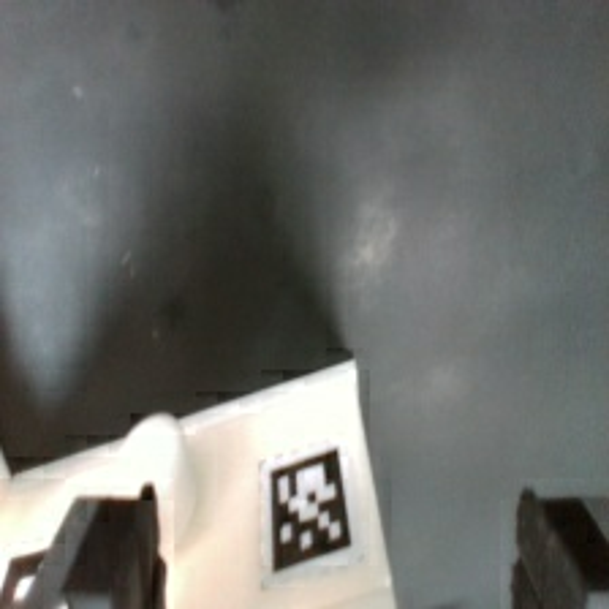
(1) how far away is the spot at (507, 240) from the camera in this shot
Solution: Roughly 13.4 centimeters
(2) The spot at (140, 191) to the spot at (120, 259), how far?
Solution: Roughly 1.4 centimeters
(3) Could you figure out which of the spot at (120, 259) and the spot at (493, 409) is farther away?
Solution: The spot at (493, 409)
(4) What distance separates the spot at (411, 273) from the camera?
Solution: Roughly 13.4 centimeters
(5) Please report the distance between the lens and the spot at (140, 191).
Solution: Roughly 11.7 centimeters
